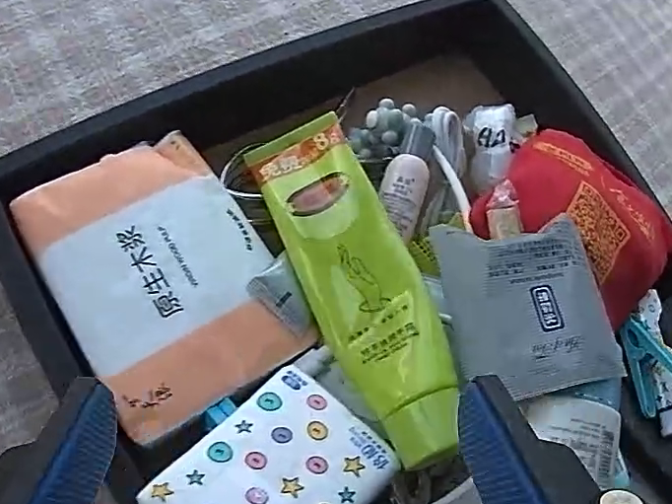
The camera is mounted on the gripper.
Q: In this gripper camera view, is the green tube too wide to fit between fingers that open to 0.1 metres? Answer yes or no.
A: No
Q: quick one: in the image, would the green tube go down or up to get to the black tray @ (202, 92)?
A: up
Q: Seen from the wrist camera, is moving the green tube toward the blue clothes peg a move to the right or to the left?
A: right
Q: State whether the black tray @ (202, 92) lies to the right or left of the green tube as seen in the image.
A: left
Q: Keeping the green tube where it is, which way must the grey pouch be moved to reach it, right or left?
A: left
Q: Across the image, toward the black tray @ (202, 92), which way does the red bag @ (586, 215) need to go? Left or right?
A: left
